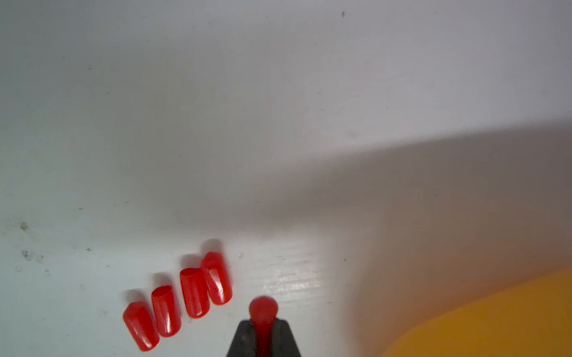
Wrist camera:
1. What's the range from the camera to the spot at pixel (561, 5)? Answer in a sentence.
Its depth is about 0.114 m.
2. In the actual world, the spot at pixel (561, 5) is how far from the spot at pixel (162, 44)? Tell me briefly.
Approximately 0.163 m.
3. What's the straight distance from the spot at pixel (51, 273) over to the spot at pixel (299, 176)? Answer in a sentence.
They're about 0.141 m apart.
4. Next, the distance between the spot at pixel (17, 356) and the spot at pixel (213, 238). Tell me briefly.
Just about 0.139 m.
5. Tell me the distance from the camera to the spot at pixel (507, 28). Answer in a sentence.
Its depth is about 0.116 m.
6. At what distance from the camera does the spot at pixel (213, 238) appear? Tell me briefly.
0.133 m from the camera.
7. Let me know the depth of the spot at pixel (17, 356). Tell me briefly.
0.144 m.
